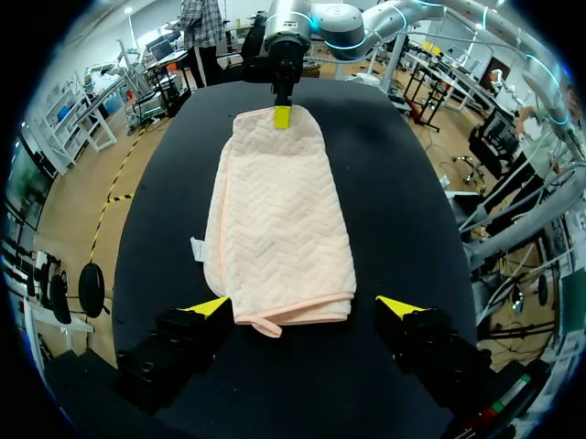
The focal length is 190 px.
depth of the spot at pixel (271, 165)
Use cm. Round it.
29 centimeters.
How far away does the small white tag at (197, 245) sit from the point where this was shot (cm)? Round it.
25 centimeters.
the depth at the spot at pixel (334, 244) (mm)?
238 millimeters.
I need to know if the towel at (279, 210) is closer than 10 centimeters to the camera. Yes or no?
No.
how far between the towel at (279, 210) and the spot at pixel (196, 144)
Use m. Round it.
0.27 meters.
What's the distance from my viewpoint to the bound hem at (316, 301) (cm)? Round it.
21 centimeters.
